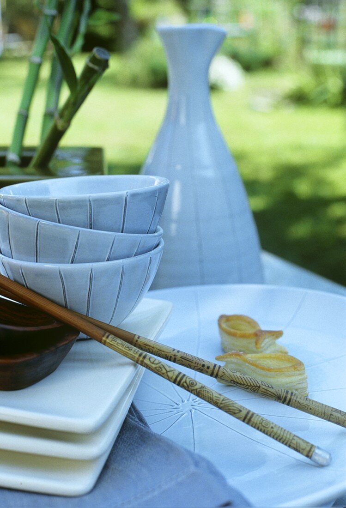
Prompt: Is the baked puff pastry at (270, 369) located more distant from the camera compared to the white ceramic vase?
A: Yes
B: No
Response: B

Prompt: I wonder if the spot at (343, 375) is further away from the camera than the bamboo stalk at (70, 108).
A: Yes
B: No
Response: B

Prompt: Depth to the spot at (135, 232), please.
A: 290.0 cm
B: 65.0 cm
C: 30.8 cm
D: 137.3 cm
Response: B

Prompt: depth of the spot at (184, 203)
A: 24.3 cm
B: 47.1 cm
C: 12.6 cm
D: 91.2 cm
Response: D

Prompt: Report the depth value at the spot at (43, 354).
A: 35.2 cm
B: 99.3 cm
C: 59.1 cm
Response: C

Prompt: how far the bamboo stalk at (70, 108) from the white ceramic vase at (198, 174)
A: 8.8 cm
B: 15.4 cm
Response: B

